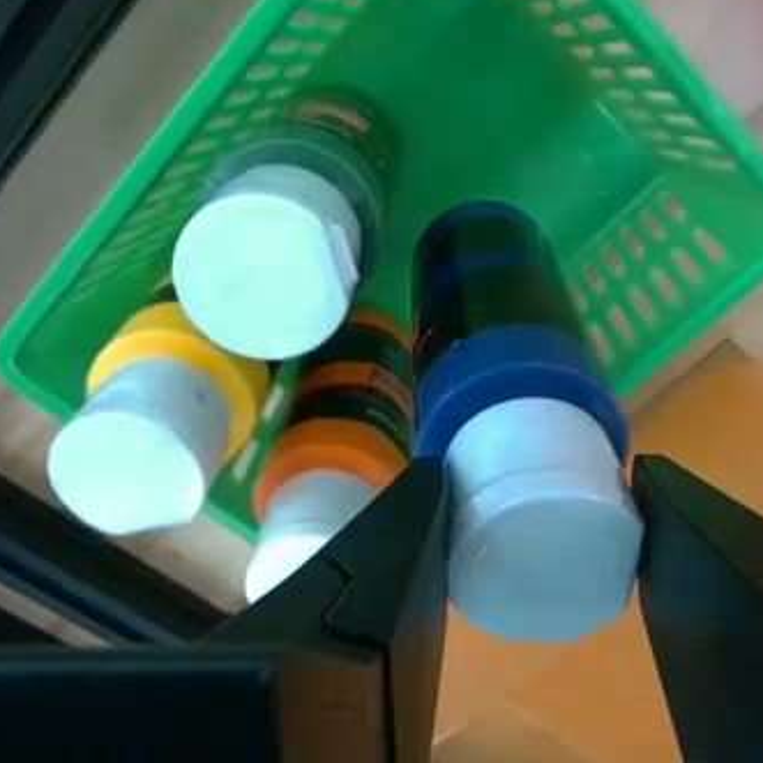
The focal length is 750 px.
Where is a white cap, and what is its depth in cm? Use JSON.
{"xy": [266, 275], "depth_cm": 11.4}
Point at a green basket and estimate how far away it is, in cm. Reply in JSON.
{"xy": [485, 26], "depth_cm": 18.9}
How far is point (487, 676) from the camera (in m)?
0.218
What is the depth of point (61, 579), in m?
0.244
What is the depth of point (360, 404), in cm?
17.4
